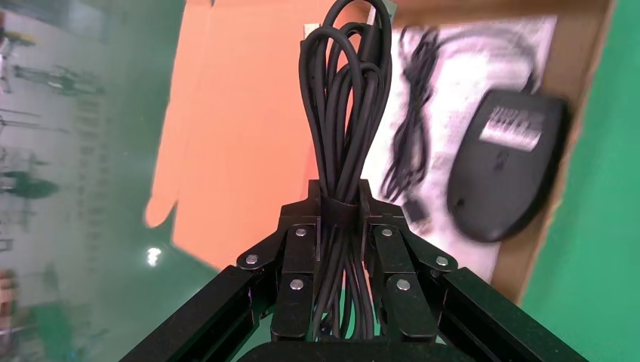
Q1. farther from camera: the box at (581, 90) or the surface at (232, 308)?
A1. the box at (581, 90)

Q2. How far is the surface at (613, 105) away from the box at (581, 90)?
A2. 1.8 centimetres

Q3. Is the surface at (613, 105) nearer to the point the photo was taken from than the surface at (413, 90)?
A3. yes

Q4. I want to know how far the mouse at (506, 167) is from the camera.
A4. 21.4 centimetres

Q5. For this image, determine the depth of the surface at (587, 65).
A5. 19.5 centimetres

